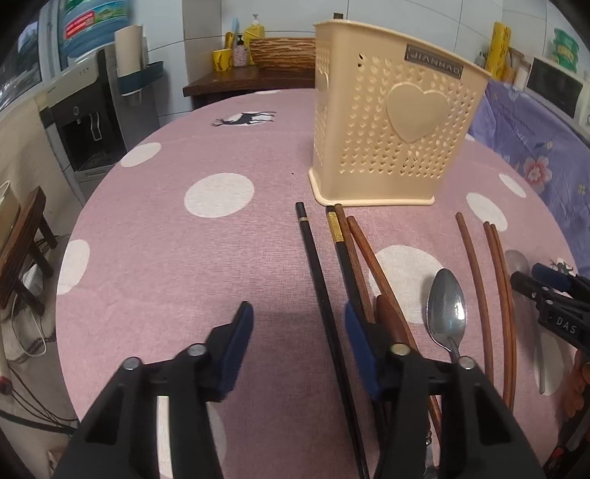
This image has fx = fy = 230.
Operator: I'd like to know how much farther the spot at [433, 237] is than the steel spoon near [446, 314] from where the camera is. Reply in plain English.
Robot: I'd say 0.063 meters.
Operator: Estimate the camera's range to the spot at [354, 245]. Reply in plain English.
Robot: Maybe 0.175 meters.
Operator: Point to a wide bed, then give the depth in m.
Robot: There isn't a wide bed in this view.
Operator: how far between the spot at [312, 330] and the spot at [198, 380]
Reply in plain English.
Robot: ~0.087 meters
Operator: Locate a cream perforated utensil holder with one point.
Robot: [390, 116]
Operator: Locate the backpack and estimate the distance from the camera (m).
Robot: The camera can't see the backpack from here.
